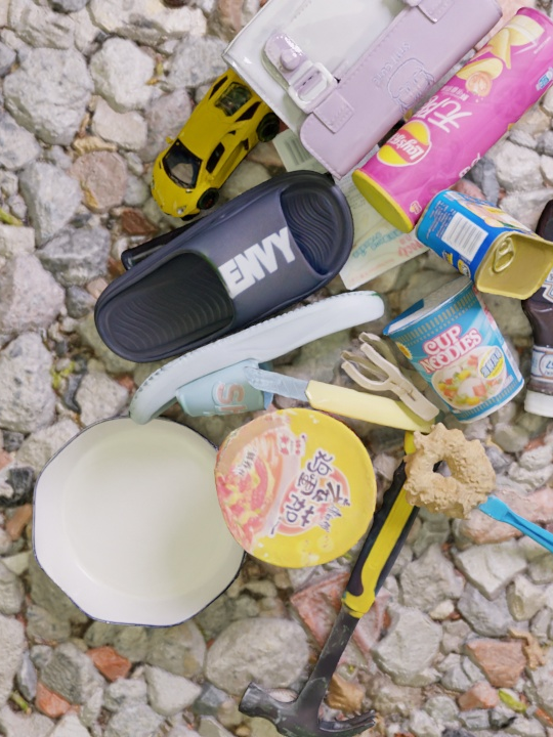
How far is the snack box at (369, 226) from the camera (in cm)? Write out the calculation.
Edge pixels: (289, 129), (369, 281)
Real size across the line of sight ≈ 15.8 cm
Apparent size = √((369 - 289)² + (281 - 129)²) = 172 px
Focal length ≈ 940 px
Depth = focal length × real size / apparent size = 940 × 15.8 / 172 = 86.3 cm
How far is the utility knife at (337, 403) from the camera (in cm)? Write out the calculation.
Edge pixels: (246, 378), (429, 422)
Real size across the line of sight ≈ 16.6 cm
Apparent size = √((429 - 246)² + (422 - 378)²) = 188 px
Depth = focal length × real size / apparent size = 940 × 16.6 / 188 = 83.0 cm
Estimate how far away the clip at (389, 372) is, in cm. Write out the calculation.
Edge pixels: (359, 335), (431, 422)
Real size across the line of sight ≈ 10.2 cm
Apparent size = √((431 - 359)² + (422 - 335)²) = 113 px
Depth = focal length × real size / apparent size = 940 × 10.2 / 113 = 84.8 cm
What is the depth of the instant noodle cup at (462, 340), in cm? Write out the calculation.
Edge pixels: (420, 299), (491, 414)
Real size across the line of sight ≈ 12.1 cm
Apparent size = √((491 - 420)² + (414 - 299)²) = 135 px
Depth = focal length × real size / apparent size = 940 × 12.1 / 135 = 84.3 cm
